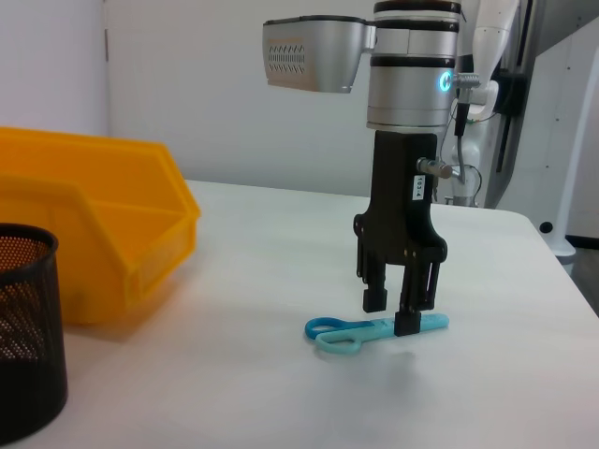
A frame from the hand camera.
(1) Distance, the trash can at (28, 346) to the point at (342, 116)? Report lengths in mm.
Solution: The estimated distance from the point at (342, 116) to the trash can at (28, 346) is 608 millimetres.
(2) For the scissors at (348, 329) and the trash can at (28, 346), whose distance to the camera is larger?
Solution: In this photo, of the scissors at (348, 329) and the trash can at (28, 346), the more distant one is the scissors.
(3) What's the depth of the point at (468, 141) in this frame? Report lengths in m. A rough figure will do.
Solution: The point at (468, 141) appears at a camera distance of 1.82 metres.
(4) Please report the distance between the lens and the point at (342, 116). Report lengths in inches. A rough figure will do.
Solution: Measured from the camera, the point at (342, 116) is 33 inches away.
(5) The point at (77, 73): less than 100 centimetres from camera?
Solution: yes
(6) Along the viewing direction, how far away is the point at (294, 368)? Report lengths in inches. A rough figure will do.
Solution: The depth of the point at (294, 368) is 16 inches.
